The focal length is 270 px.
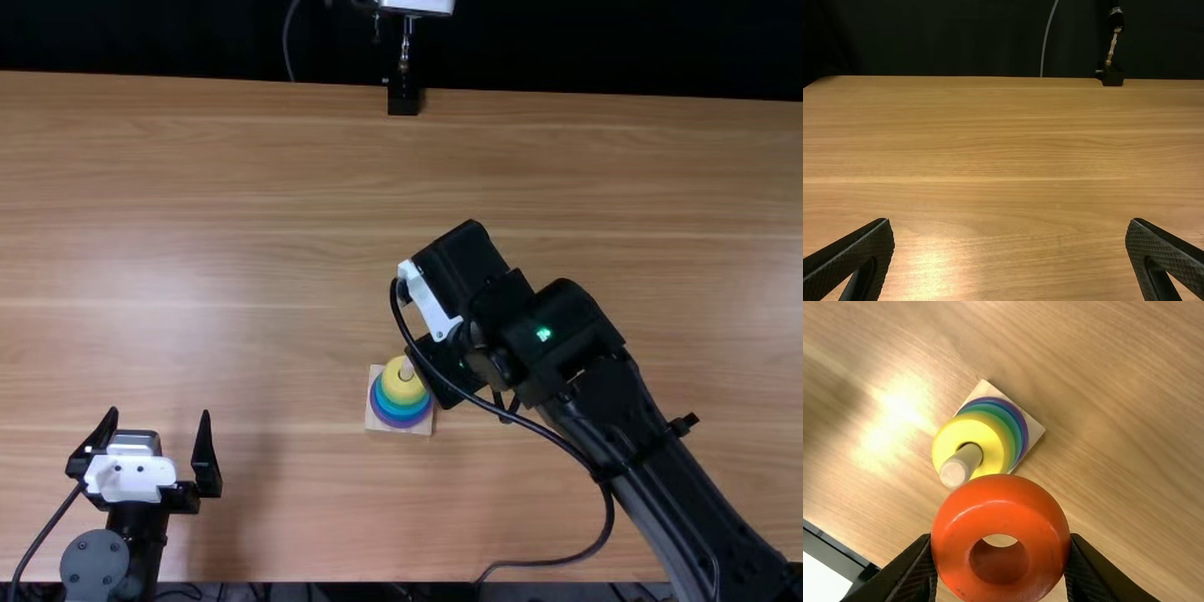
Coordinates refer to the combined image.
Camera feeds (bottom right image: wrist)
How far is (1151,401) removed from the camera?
0.948ft

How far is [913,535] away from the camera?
32.1cm

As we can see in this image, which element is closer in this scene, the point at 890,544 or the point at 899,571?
the point at 899,571

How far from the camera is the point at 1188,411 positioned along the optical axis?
289 millimetres

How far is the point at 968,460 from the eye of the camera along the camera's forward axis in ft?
0.46

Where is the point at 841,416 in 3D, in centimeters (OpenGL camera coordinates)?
(-18.5, 4.0, -30.3)

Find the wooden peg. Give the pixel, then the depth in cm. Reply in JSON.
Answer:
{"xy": [956, 472], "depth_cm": 13.3}

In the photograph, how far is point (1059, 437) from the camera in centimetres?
29.9

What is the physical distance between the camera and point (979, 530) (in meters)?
0.08

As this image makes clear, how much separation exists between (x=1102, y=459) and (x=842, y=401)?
0.30 meters

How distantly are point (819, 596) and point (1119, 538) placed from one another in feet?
1.25

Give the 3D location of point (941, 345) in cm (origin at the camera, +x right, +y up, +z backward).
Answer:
(-6.6, 11.4, -28.8)

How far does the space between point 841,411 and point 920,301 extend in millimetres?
150

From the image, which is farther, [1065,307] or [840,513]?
[840,513]

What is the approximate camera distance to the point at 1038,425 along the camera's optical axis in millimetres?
278

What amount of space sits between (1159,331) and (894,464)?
0.32 metres

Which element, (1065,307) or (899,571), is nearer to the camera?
(899,571)

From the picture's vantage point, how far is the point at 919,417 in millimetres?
300

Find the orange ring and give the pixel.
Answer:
(1001, 589)
